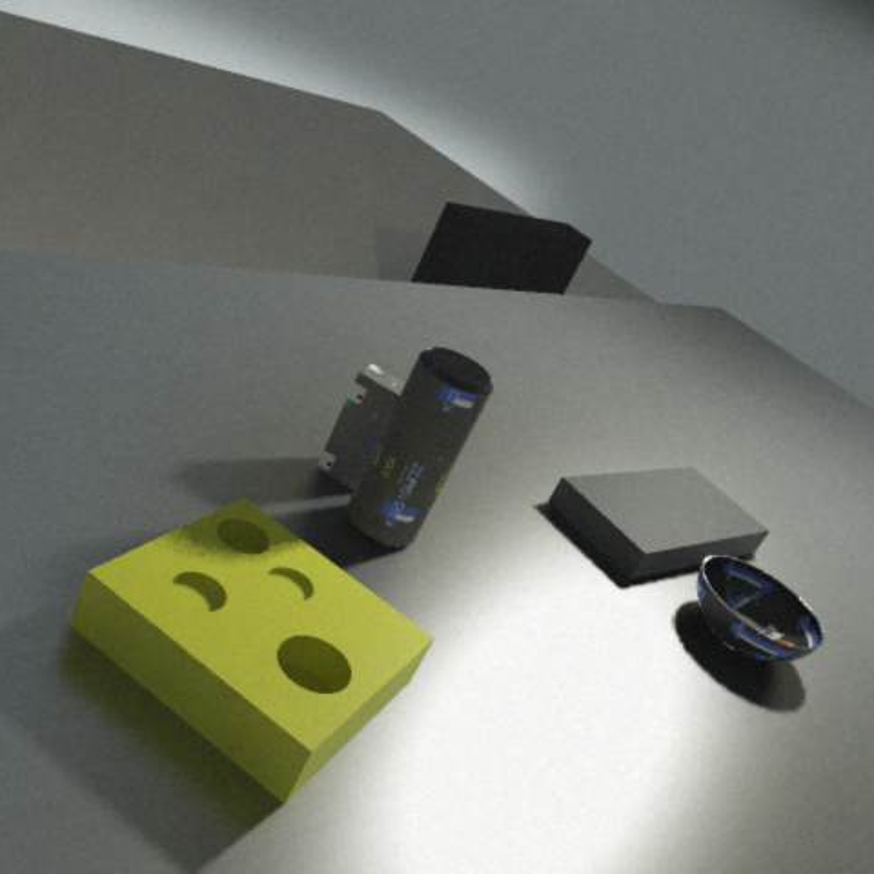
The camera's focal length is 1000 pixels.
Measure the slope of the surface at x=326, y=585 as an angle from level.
Around 0 degrees.
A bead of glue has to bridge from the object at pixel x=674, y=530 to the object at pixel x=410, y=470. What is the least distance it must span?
Around 17.1 centimeters.
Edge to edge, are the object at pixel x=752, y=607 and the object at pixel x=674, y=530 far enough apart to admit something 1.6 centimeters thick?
Yes.
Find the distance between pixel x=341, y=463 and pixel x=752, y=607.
Around 36.5 centimeters.
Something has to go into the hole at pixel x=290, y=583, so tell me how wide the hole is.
Around 2.8 centimeters.
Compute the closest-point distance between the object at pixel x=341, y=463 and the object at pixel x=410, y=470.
Around 1.1 centimeters.
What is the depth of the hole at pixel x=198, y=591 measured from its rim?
Around 0.6 centimeters.
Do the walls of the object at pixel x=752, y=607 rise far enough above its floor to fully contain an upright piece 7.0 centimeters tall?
No.
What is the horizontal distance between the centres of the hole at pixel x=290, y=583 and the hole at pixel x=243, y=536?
Around 4.2 centimeters.
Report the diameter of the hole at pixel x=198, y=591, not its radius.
Around 3.0 centimeters.
